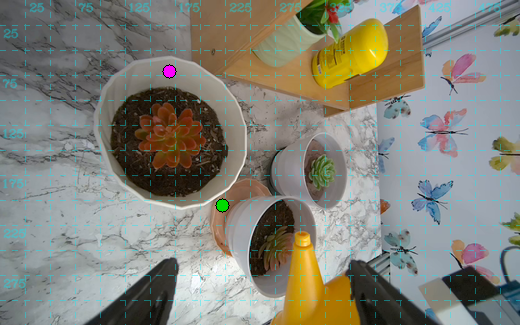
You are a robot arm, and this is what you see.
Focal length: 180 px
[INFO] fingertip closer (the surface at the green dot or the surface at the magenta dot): surface at the magenta dot
